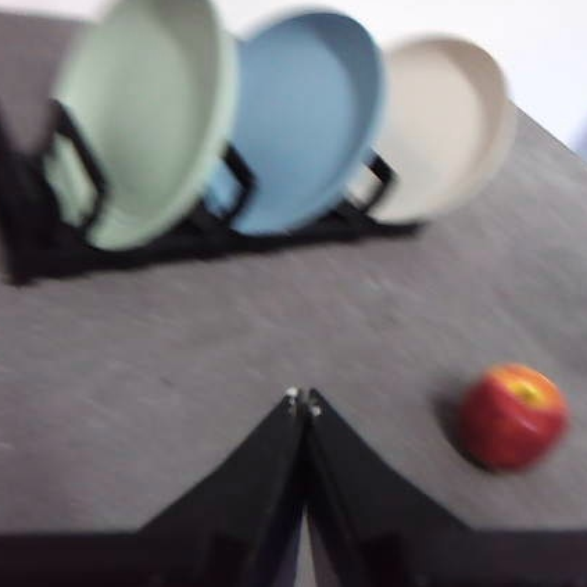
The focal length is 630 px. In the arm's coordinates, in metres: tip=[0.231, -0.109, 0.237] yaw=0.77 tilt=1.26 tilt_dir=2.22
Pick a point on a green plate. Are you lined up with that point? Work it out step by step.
Green plate: at (143, 101)
Going straight down, the gripper lands: below the picture
Offset right in the picture: about -0.080 m
Offset up in the picture: about 0.366 m
Picture right, in the arm's axes = (cos(yaw), sin(yaw)) = (cos(0.77), sin(0.77)) = (0.718, 0.696)
Picture up, in the arm's axes = (-sin(yaw), cos(yaw)) = (-0.696, 0.718)
Move = offset right * picture right + offset up * picture up = -0.080 * (0.718, 0.696) + 0.366 * (-0.696, 0.718) = (-0.312, 0.207) m
New position = tip + move = (0.231, -0.109) + (-0.312, 0.207) = (-0.081, 0.098) m
Distance to move = sqrt((-0.312)^2 + 0.207^2) = 0.374 m
Lined up (within 0.02 m)? 0.374 >= 0.02, so no
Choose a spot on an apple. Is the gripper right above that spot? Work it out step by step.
Apple: at (511, 415)
Going straight down, the gripper lands: below the picture
Offset right in the picture: about 0.207 m
Offset up in the picture: about 0.181 m
Picture right, in the arm's axes = (cos(yaw), sin(yaw)) = (cos(0.77), sin(0.77)) = (0.718, 0.696)
Picture up, in the arm's axes = (-sin(yaw), cos(yaw)) = (-0.696, 0.718)
Move = offset right * picture right + offset up * picture up = 0.207 * (0.718, 0.696) + 0.181 * (-0.696, 0.718) = (0.023, 0.274) m
New position = tip + move = (0.231, -0.109) + (0.023, 0.274) = (0.254, 0.165) m
Distance to move = sqrt(0.023^2 + 0.274^2) = 0.275 m
Lined up (within 0.02 m)? 0.275 >= 0.02, so no
